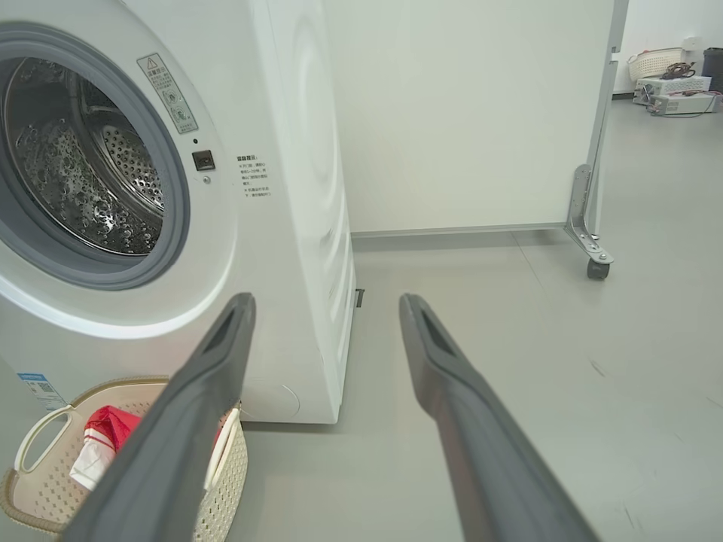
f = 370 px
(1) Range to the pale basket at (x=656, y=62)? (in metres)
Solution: 2.640
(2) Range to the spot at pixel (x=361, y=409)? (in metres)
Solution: 0.650
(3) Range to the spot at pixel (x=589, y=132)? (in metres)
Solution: 0.933
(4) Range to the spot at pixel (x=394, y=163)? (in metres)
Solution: 0.976
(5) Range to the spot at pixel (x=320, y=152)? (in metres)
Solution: 0.575
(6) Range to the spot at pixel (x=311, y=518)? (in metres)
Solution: 0.489
